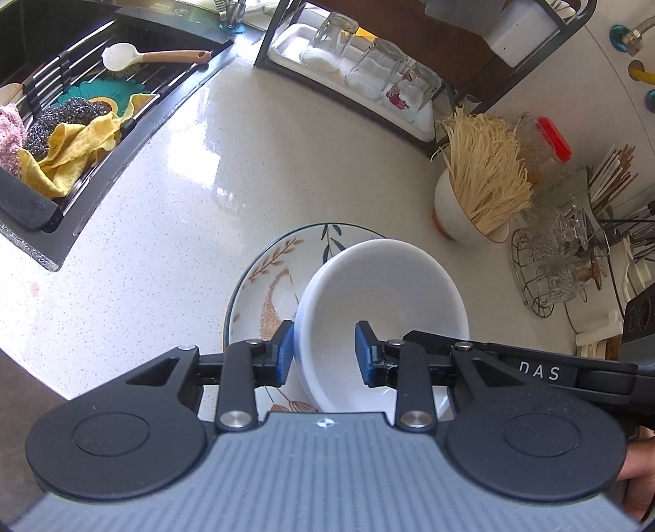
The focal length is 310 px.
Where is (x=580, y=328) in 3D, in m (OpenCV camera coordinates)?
(0.545, 0.154, 0.481)

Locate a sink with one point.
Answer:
[51,51]

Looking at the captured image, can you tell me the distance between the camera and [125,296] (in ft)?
0.639

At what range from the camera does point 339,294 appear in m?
0.177

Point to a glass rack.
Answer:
(356, 91)

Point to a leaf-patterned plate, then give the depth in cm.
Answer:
(270, 282), 21.9 cm

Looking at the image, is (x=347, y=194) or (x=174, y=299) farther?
(x=347, y=194)

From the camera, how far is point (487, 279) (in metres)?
0.395

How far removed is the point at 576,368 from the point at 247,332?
7.58 inches

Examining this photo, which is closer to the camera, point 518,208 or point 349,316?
point 349,316

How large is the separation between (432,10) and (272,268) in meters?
0.347

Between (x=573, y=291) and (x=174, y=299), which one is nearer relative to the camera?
(x=174, y=299)

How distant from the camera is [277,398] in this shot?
0.618 ft

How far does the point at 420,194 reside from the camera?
390 millimetres

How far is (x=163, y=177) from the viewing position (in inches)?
9.52

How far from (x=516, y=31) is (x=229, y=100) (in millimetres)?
354

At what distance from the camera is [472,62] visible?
1.184 feet

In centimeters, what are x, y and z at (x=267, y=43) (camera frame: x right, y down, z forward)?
(-7.7, -27.2, 31.6)

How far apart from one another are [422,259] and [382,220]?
0.160 m

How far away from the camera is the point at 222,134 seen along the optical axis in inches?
11.31
